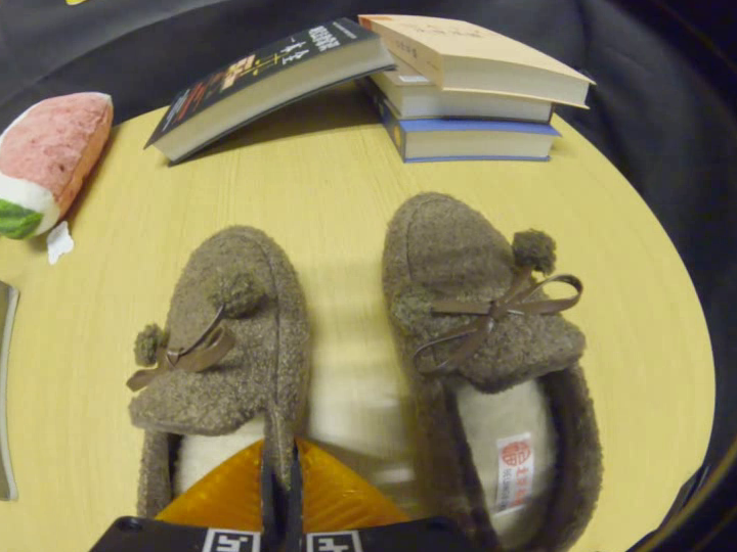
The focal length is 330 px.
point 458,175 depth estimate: 27 cm
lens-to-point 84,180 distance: 30 cm
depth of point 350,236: 23 cm
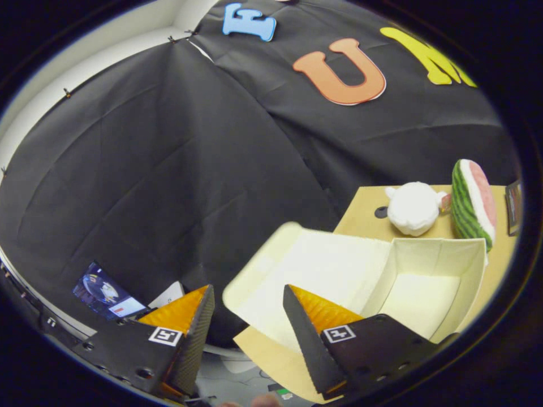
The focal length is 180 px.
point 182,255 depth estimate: 77 cm
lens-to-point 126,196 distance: 63 cm
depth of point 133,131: 61 cm
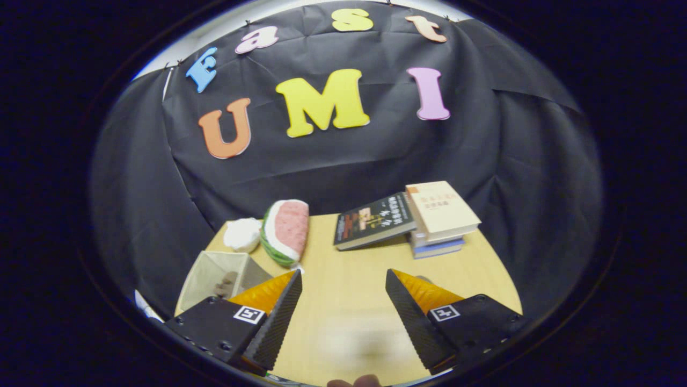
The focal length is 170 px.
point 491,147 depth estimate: 67 cm
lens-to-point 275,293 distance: 9 cm
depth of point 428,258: 45 cm
